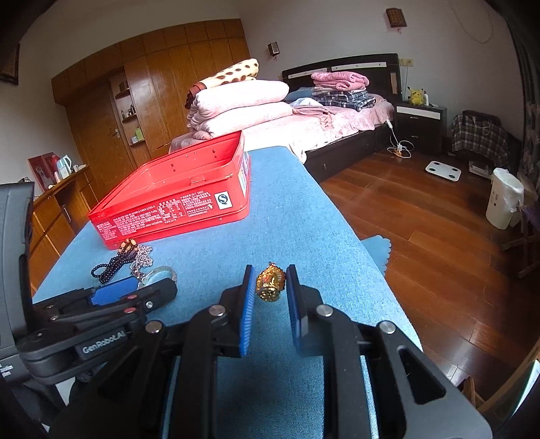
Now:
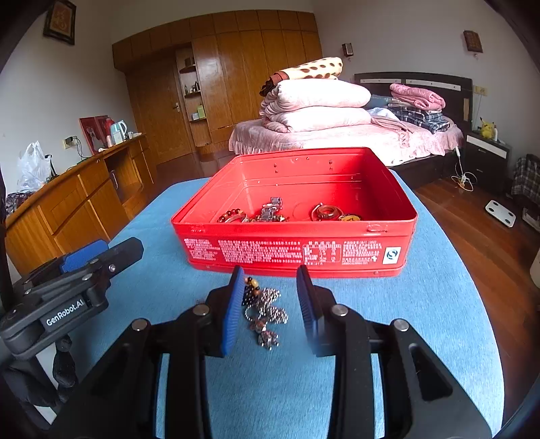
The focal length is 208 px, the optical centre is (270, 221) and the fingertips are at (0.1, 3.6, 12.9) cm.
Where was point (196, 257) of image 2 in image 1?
[107, 239]
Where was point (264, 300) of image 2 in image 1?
[139, 252]
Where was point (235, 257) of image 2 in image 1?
[126, 230]
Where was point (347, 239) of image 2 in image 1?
[181, 194]
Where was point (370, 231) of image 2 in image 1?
[193, 183]
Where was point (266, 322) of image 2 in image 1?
[139, 267]
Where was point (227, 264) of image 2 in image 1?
[124, 238]
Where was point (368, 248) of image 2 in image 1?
[200, 198]
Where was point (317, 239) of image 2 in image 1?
[162, 199]
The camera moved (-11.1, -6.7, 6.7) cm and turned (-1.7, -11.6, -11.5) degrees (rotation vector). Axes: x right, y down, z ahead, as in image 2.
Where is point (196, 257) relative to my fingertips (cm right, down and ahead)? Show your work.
Match in image 1: (107, 239)
Lens distortion: too large to triangulate
Depth ≈ 22.1 cm
Right of the camera ≈ -8.4 cm
Down from the camera ≈ 4.0 cm
From the fingertips = (right, down, depth) - fingertips = (-8.4, 4.0, 22.1) - (0.1, 3.6, 12.9) = (-8.5, 0.4, 9.2) cm
Would the fingertips close on that exact spot? no
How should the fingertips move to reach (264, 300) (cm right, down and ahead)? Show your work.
Match in image 1: (139, 252)
Lens distortion: noticeable, but triangulation still works here
Corrected for the turn = (139, 252) rotated by (1.7, 11.6, 11.5) degrees = (189, 223)
Parallax in y = 223 - 300 = -77 px
Pixels from centre = 223 - 221 = 2 px
Depth = (focal length * move down - pixels from centre * move ahead) / parallax = (208 * (-6.7) - 2 * 6.7) / (-77) = (-1393.6 - 13.4) / (-77) = -1407 / (-77) = 18.3 cm
Right of the camera ≈ -0.6 cm
Down from the camera ≈ 7.3 cm
From the fingertips = (right, down, depth) - fingertips = (-0.6, 7.3, 18.3) - (0.1, 3.6, 12.9) = (-0.7, 3.7, 5.4) cm
Would the fingertips close on that exact spot? no
